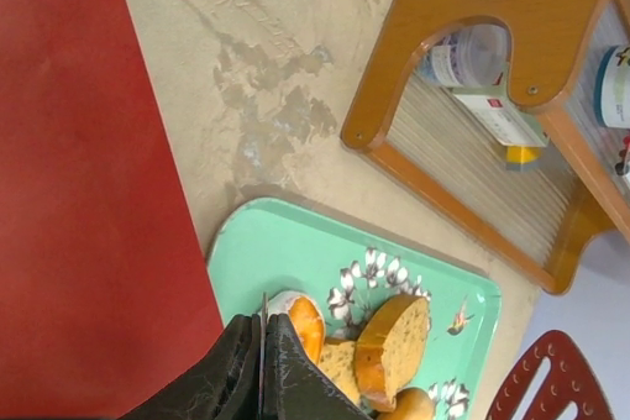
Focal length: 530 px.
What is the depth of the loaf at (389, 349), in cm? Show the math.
Physical size ≈ 11.3 cm
Opposite edges: (362, 396), (421, 297)
Size in pixels = sqrt((421 - 362)^2 + (396 - 297)^2) = 115 px
Distance = focal length * physical size / size in pixels = 530 * 11.3 / 115 = 52.1 cm
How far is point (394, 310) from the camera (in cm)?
50.4
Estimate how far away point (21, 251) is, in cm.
24.2
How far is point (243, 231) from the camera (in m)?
0.40
